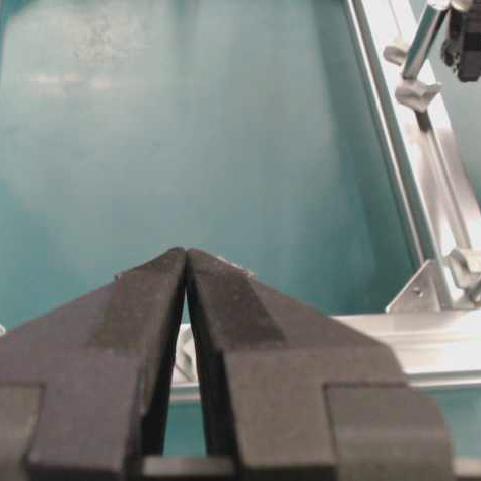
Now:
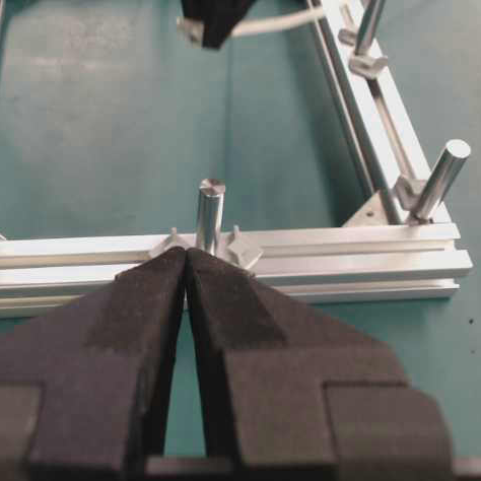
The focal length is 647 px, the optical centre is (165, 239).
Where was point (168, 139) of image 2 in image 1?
[187, 181]
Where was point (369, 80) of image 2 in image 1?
[419, 113]
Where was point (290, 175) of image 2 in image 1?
[325, 227]
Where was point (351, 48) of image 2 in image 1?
[399, 68]
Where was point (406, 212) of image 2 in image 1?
[460, 292]
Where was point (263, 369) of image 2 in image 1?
on the gripper
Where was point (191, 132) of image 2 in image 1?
[212, 172]
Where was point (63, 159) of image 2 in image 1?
[68, 209]
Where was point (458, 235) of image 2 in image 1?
out of view
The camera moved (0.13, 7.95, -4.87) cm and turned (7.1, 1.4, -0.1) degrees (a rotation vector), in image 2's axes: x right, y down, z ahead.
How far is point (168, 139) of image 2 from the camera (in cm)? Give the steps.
Match in image 1: (187, 181)
Lens distortion: small
With the camera's turn undone = (187, 181) rotated by (-7.1, -1.4, 0.1) degrees = (171, 261)
Parallax in y = 261 - 139 = 122 px
Pixels from centre = 261 - 239 = 22 px
Depth = (focal length * move down - pixels from centre * move ahead) / parallax = (647 * 7.95 - 22 * (-4.87)) / 122 = (5143.65 - (-107.14)) / 122 = 5250.79 / 122 = 43.0 cm
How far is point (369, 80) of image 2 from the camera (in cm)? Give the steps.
Match in image 1: (419, 113)
Lens distortion: small
With the camera's turn undone = (419, 113) rotated by (-7.1, -1.4, 0.1) degrees = (397, 196)
Parallax in y = 196 - 80 = 116 px
Pixels from centre = 196 - 239 = -43 px
Depth = (focal length * move down - pixels from centre * move ahead) / parallax = (647 * 7.95 - (-43) * (-4.87)) / 116 = (5143.65 - 209.41) / 116 = 4934.24 / 116 = 42.5 cm
